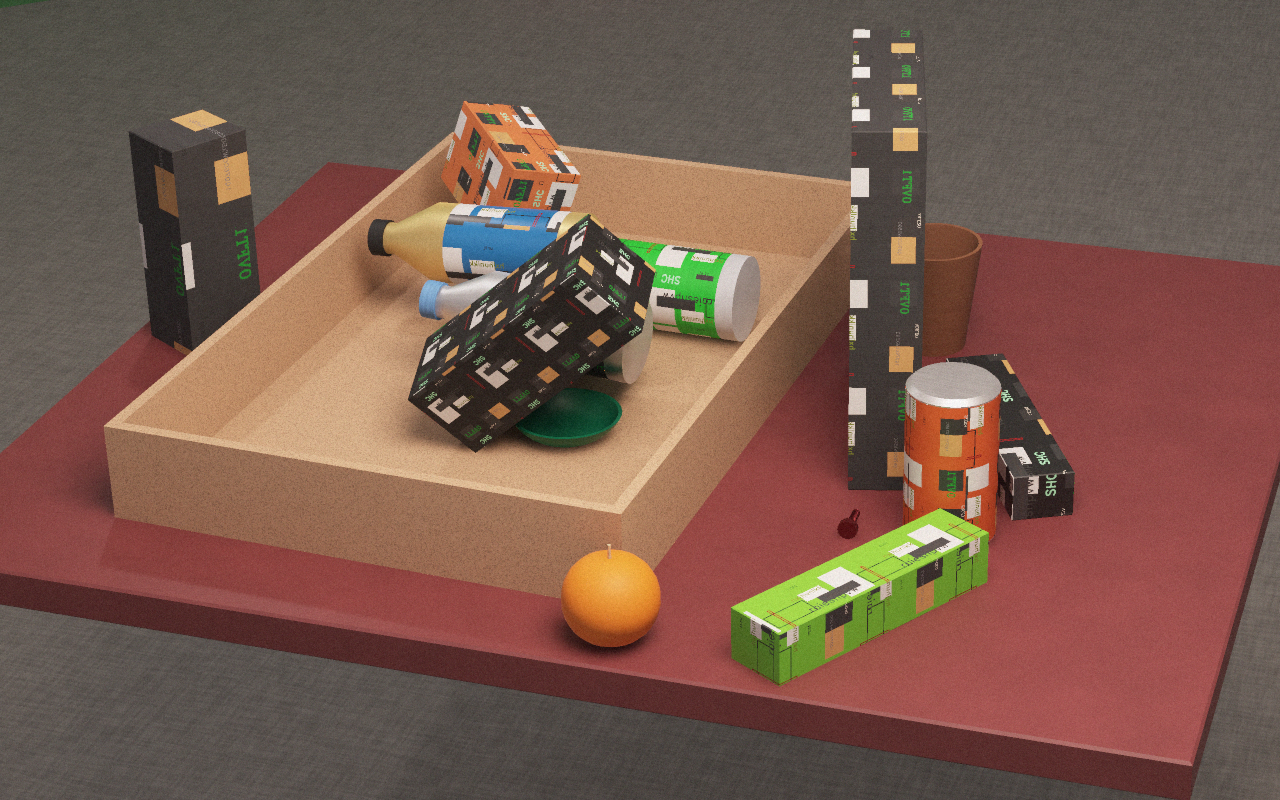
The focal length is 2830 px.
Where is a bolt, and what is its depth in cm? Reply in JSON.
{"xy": [849, 525], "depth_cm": 200.7}
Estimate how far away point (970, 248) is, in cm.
227.1
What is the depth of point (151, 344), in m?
2.326
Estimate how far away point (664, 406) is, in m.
2.198
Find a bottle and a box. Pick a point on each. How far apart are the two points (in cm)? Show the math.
Bottle: pixel (469, 238), depth ≈ 226.2 cm
Box: pixel (533, 334), depth ≈ 205.1 cm
Difference across the image ≈ 10.1 cm
Depth difference = 226.2 − 205.1 = 21.1 cm
Straight-line distance = √(difference across the image² + depth difference²) = √(10.1² + 21.1²) = 23.4 cm
